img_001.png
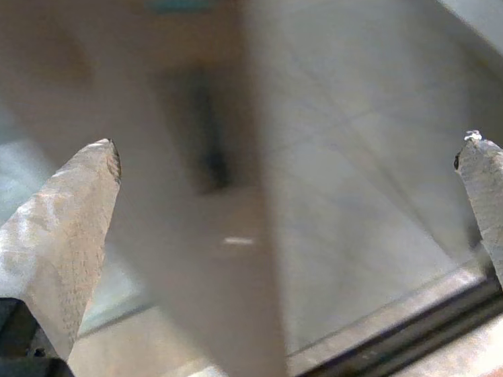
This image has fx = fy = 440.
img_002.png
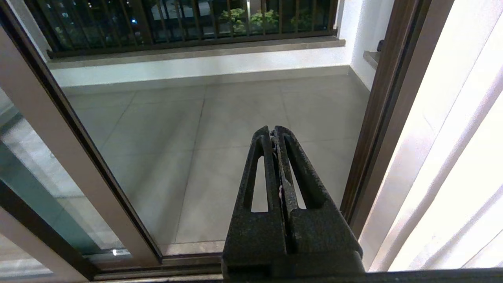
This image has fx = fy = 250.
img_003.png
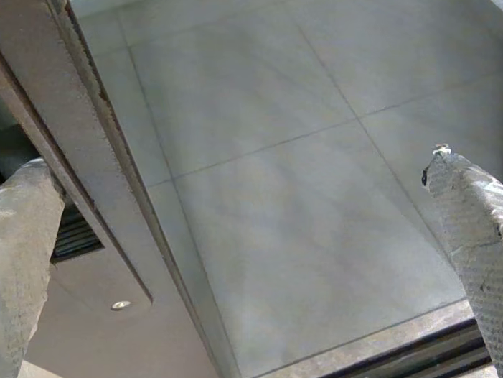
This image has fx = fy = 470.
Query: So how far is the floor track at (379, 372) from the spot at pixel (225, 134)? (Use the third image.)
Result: About 81 centimetres, straight-line.
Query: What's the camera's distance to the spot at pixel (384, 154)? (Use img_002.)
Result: The depth is 48 centimetres.
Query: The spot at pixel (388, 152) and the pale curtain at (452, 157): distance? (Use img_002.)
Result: I'd say 12 centimetres.
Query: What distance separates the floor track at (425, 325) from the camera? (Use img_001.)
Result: The depth is 118 centimetres.
